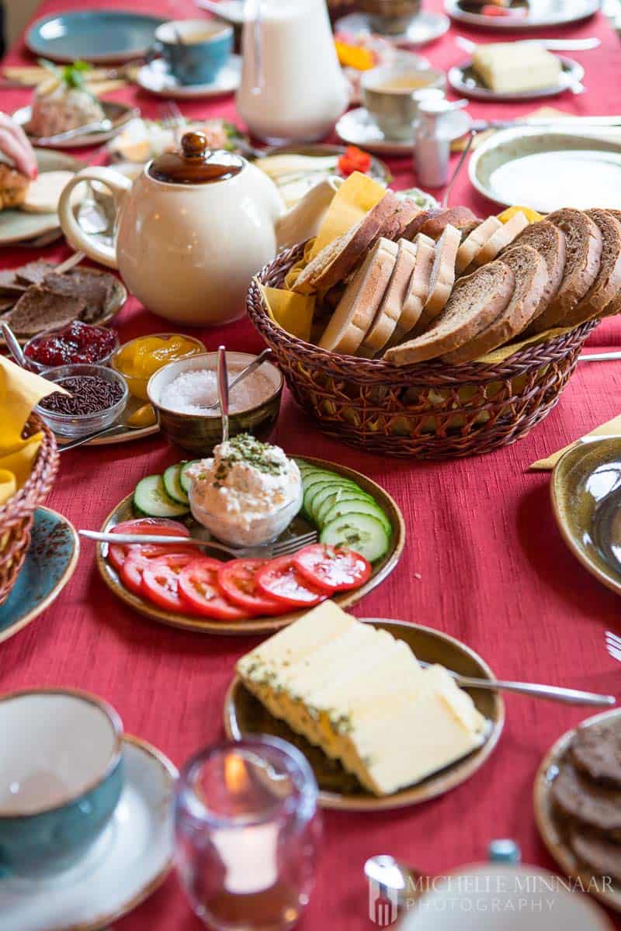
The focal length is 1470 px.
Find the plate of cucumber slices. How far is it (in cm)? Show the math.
Location: (248, 579)
Endpoints: (99, 573), (404, 531)
Size in the image = √((404 − 99)² + (573 − 531)²) = 308 px
Physical size ≈ 22.4 cm
Depth = focal length × physical size ÷ size in the image = 1470 × 22.4 ÷ 308 = 106.9 cm
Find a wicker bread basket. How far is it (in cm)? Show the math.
Location: (418, 390)
Endpoints: (281, 368), (549, 410)
Size in the image = √((549 − 281)² + (410 − 368)²) = 271 px
Physical size ≈ 21.5 cm
Depth = focal length × physical size ÷ size in the image = 1470 × 21.5 ÷ 271 = 116.6 cm
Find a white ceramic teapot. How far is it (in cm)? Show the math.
Location: (185, 231)
Endpoints: (60, 219), (275, 238)
Size in the image = √((275 − 60)² + (238 − 219)²) = 216 px
Physical size ≈ 19.7 cm
Depth = focal length × physical size ÷ size in the image = 1470 × 19.7 ÷ 216 = 134.1 cm
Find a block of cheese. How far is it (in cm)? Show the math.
Location: (363, 698)
Endpoints: (259, 646), (470, 752)
Size in the image = √((470 − 259)² + (752 − 646)²) = 236 px
Physical size ≈ 14.7 cm
Depth = focal length × physical size ÷ size in the image = 1470 × 14.7 ÷ 236 = 91.6 cm
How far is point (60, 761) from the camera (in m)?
0.88
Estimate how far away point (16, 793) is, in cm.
88.1
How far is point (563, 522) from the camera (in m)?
1.08
